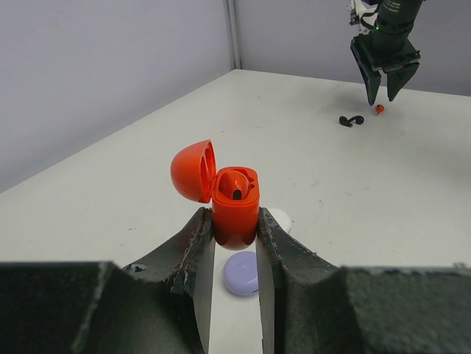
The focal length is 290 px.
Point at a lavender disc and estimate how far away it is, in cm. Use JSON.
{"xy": [242, 275], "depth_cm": 29.7}
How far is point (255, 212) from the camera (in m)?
0.123
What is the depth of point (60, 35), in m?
0.541
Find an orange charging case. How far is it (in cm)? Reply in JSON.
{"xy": [235, 193], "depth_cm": 12.1}
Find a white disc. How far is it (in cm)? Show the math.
Position in the image: (283, 218)
Endpoints: (274, 208), (291, 229)
Apparent span = √((291 - 274)² + (229 - 208)²) = 27 px
Real span ≈ 3.4 cm
Distance = focal length × real span / apparent span = 290 × 3.4 / 27 = 36.5 cm
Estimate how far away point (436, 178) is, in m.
0.403
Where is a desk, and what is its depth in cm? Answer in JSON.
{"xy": [309, 178], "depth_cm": 43.8}
